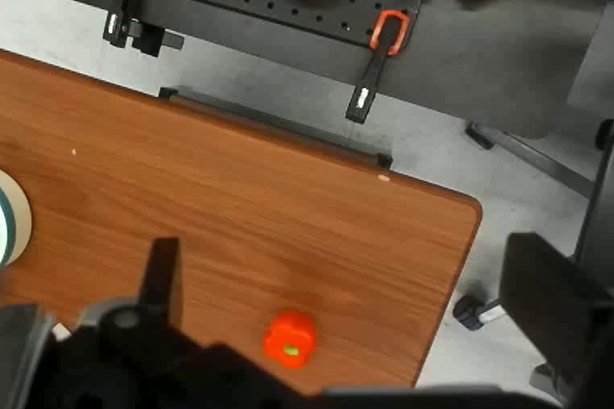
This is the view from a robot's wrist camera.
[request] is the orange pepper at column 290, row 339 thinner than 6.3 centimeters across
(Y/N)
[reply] Y
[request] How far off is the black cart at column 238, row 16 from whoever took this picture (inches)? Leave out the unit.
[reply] 24.1
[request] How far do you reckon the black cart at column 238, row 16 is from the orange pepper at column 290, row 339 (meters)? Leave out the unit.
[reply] 0.331
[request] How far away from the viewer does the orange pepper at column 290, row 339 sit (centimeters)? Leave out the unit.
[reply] 57.1
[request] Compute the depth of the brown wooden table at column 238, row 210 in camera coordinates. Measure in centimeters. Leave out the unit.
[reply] 60.5
